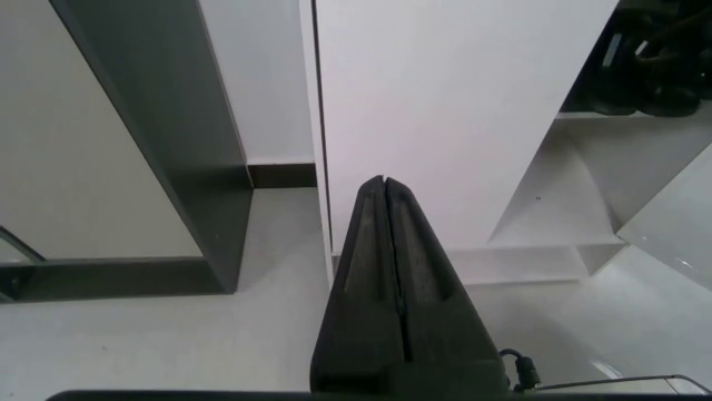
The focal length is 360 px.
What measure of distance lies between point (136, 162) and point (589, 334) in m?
0.86

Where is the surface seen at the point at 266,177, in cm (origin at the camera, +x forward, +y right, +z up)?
(89.6, -22.0, 6.8)

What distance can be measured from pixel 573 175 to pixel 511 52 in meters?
0.48

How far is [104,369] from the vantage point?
0.68 m

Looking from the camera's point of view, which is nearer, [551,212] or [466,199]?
[466,199]

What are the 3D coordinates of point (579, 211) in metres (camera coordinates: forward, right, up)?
(0.692, 0.429, -0.012)

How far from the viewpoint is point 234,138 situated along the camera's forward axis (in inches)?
30.25

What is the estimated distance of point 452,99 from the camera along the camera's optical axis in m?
0.41

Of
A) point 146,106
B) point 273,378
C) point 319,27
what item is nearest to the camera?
point 319,27

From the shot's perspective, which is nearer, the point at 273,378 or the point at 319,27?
the point at 319,27

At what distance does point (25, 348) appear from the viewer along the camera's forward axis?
0.69 metres

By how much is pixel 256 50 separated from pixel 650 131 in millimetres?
699

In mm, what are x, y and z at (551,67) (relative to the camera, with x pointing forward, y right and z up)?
(381, 207, 146)

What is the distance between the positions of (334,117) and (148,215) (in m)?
0.32

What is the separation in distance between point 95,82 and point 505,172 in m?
0.50

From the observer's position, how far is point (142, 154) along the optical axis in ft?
1.43

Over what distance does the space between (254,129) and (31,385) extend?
638mm

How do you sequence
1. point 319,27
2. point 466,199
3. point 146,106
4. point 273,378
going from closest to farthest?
1. point 319,27
2. point 146,106
3. point 466,199
4. point 273,378

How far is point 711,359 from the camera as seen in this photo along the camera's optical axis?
71.7 cm

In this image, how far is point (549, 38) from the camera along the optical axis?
1.166 ft

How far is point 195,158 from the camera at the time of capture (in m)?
0.56

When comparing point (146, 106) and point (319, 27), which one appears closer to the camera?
point (319, 27)

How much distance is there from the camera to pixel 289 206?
34.28 inches
